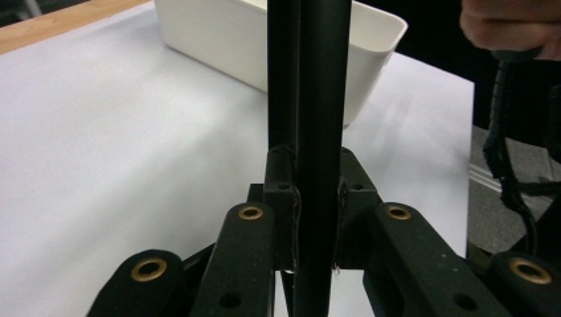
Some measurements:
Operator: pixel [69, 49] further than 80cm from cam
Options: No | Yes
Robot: No
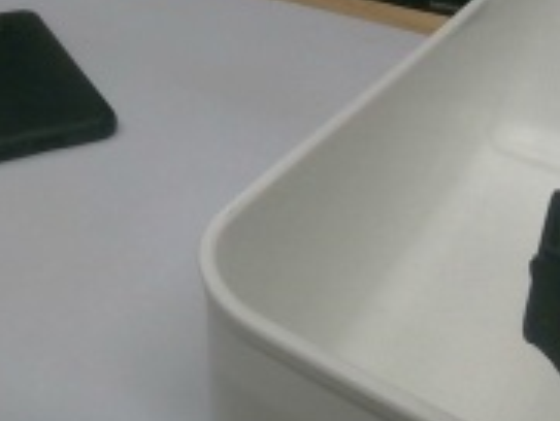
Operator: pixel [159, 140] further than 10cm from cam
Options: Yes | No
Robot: Yes
